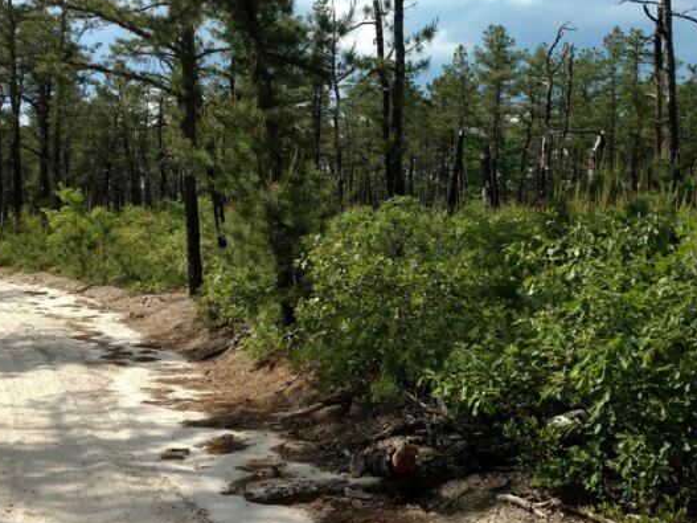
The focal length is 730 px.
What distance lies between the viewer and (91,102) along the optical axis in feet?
154

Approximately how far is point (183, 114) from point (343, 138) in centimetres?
3692

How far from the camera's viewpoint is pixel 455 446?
541 cm

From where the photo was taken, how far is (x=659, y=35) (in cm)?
1690

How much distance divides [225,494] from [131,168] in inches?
1792

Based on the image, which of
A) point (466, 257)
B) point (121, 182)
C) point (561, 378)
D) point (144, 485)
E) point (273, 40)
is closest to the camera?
point (561, 378)

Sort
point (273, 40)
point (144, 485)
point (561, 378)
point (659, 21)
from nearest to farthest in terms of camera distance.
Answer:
point (561, 378)
point (144, 485)
point (273, 40)
point (659, 21)

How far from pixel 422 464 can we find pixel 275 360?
428 centimetres

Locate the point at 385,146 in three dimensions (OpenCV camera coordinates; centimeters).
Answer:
(65, -197, 1232)

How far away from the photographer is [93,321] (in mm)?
14501

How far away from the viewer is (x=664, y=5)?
1635 centimetres

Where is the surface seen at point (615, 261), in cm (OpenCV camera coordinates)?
(200, 0, 529)

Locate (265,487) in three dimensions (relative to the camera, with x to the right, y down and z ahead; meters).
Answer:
(-0.61, 1.69, 5.57)

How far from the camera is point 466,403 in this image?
529 cm

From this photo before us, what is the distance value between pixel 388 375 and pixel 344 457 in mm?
823

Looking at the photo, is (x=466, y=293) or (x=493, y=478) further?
(x=466, y=293)

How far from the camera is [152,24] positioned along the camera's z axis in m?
13.5

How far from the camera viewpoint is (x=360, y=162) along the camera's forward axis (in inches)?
1938

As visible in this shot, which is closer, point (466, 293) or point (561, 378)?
point (561, 378)

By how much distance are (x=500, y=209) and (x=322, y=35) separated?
5.11 metres

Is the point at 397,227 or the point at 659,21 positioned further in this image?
the point at 659,21

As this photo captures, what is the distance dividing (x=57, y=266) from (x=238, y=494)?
19.2 metres

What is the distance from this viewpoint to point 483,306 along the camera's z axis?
6.29 metres
